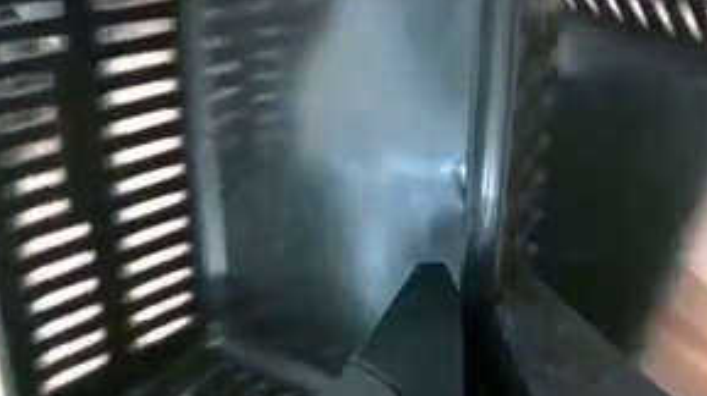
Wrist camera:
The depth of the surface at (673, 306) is 20.1 centimetres.
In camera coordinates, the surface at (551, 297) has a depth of 9.1 centimetres.
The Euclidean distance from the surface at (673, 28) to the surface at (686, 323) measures 7.6 centimetres.
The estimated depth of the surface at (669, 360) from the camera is 20.1 centimetres.
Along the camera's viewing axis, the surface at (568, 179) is 21.8 centimetres out.
